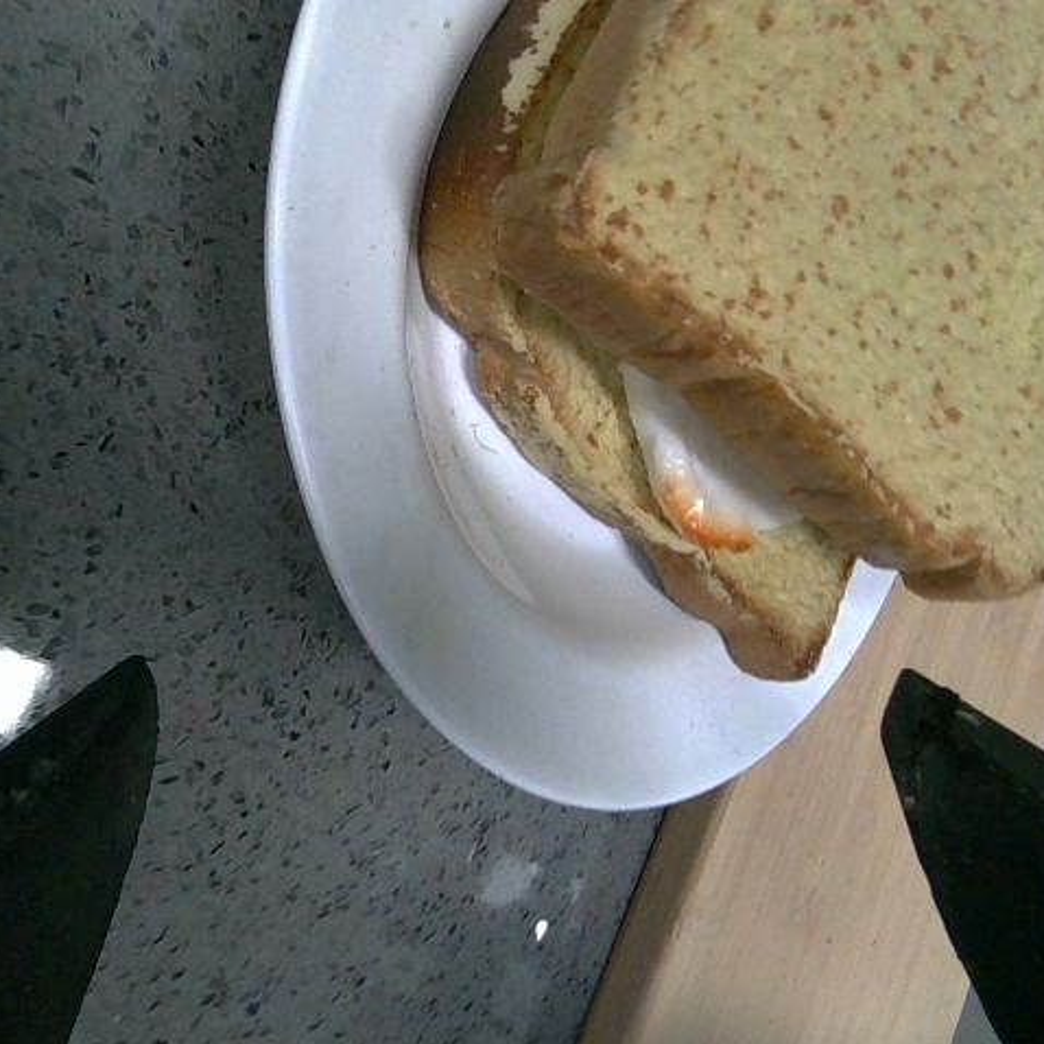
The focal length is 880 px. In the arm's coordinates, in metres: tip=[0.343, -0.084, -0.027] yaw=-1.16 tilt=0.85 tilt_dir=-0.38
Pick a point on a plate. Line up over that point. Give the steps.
Plate: pixel (507, 610)
Going straight down, the gripper lands at: (379, 669)
Offset right in the image ≈ 0.038 m
Offset up in the image ≈ 0.006 m
Image right, in the arm's axes = (cos(yaw), sin(yaw)) = (cos(-1.16), sin(-1.16)) = (0.399, -0.917)
Image up, in the arm's axes = (-sin(yaw), cos(yaw)) = (0.917, 0.399)
Move = offset right × image right + offset up × image up = 0.038 × (0.399, -0.917) + 0.006 × (0.917, 0.399) = (0.021, -0.032) m
Target = tip + move = (0.343, -0.084) + (0.021, -0.032) = (0.364, -0.116) m
Distance to move = √(0.021² + (-0.032)²) = 0.038 m
Lined up before moving (within 0.02 m)? 0.038 ≥ 0.02, so no
